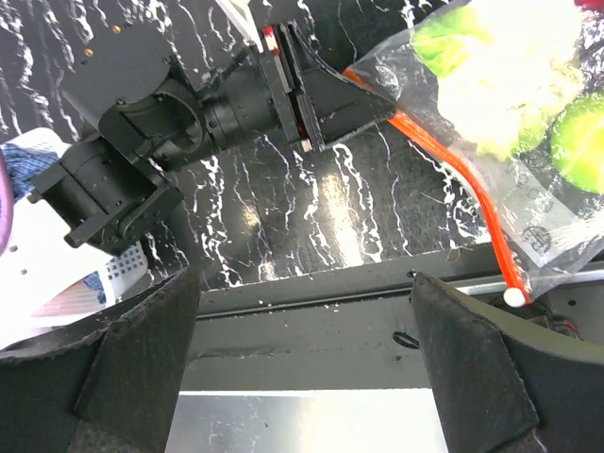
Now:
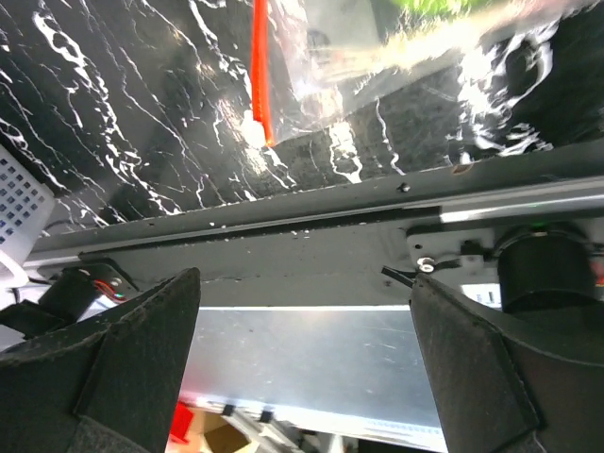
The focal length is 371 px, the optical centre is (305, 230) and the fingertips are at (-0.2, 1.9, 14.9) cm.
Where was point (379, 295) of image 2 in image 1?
[389, 373]
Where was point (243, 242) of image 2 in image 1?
[283, 314]
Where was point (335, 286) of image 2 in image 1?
[353, 364]
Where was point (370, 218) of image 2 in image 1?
[386, 295]
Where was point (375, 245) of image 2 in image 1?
[389, 320]
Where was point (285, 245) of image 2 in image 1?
[317, 319]
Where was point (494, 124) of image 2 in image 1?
[468, 219]
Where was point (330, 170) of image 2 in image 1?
[360, 251]
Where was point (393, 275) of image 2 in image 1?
[401, 336]
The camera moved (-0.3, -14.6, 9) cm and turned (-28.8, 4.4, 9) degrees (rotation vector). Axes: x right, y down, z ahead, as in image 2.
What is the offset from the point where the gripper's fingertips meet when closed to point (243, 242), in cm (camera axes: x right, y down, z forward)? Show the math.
In image 1: (283, 314)
Lens distortion: small
With the camera's turn undone = (283, 314) rotated by (28.8, -4.4, -9) degrees = (252, 129)
Parallax in y = 129 - 242 = -113 px
Pixels from centre = 129 - 230 = -101 px
Depth = (focal length × move down - pixels from centre × move ahead) / parallax = (371 × (-14.6) - (-101) × 9) / (-113) = (-5416.6 - (-909)) / (-113) = -4507.6 / (-113) = 39.9 cm
Right of the camera = (x - centre x) × depth / focal length = (243 - 305) × 39.9 / 371 = -6.7 cm
Down from the camera = (y - centre y) × depth / focal length = (242 - 230) × 39.9 / 371 = 1.3 cm
From the fingertips = (right, down, depth) - fingertips = (-6.7, 1.3, 39.9) - (-0.2, 1.9, 14.9) = (-6.5, -0.6, 25.0) cm
Between the fingers? no
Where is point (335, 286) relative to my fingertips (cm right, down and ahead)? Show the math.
In image 1: (353, 364)
Lens distortion: small
With the camera's turn undone = (353, 364) rotated by (28.8, -4.4, -9) degrees = (327, 166)
Parallax in y = 166 - 286 = -120 px
Pixels from centre = 166 - 230 = -64 px
Depth = (focal length × move down - pixels from centre × move ahead) / parallax = (371 × (-14.6) - (-64) × 9) / (-120) = (-5416.6 - (-576)) / (-120) = -4840.6 / (-120) = 40.3 cm
Right of the camera = (x - centre x) × depth / focal length = (335 - 305) × 40.3 / 371 = 3.3 cm
Down from the camera = (y - centre y) × depth / focal length = (286 - 230) × 40.3 / 371 = 6.1 cm
From the fingertips = (right, down, depth) - fingertips = (3.3, 6.1, 40.3) - (-0.2, 1.9, 14.9) = (3.5, 4.2, 25.4) cm
Between the fingers? no
